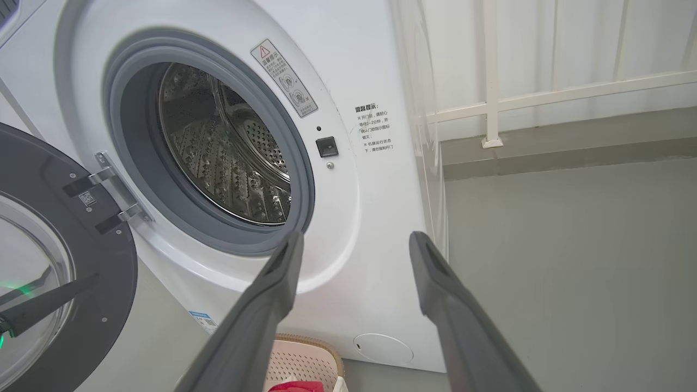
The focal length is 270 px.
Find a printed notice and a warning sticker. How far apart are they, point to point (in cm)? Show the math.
Printed notice: at (373, 116), depth ≈ 23.9 cm
Warning sticker: at (264, 52), depth ≈ 25.3 cm
Difference across the image ≈ 12.2 cm
Depth difference = 25.3 - 23.9 = 1.4 cm
Distance = √(difference across the image² + depth difference²) = √(12.2² + 1.4²) = 12.3 cm
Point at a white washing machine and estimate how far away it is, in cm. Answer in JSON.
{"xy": [238, 109], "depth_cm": 66.2}
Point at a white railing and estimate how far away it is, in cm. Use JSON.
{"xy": [497, 105], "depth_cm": 86.1}
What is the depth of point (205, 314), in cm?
57.5
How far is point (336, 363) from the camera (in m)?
0.395
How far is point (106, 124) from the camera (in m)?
0.371
